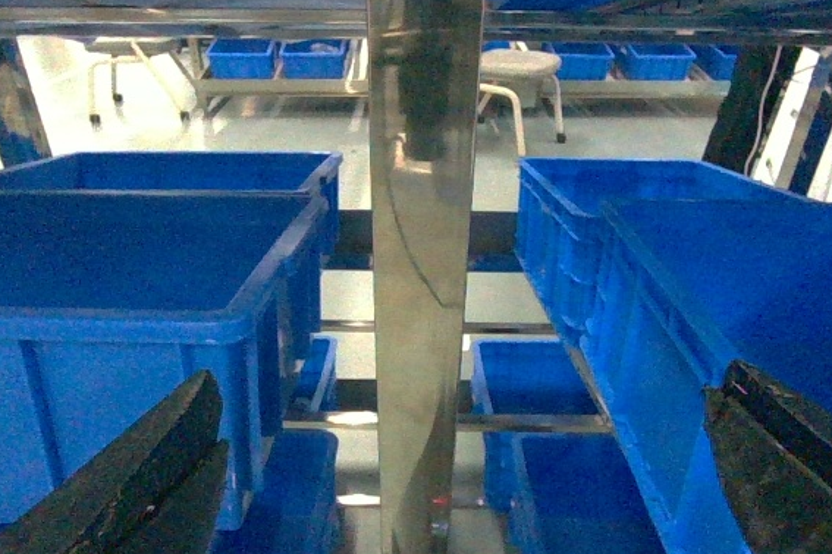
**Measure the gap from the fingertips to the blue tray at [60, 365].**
Straight-line range from the fingertips to the blue tray at [60, 365]: 350 millimetres.

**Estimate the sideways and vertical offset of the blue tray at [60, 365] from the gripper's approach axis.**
To center the blue tray at [60, 365] on the tool axis, the gripper moves 227 millimetres to the left and 171 millimetres down.

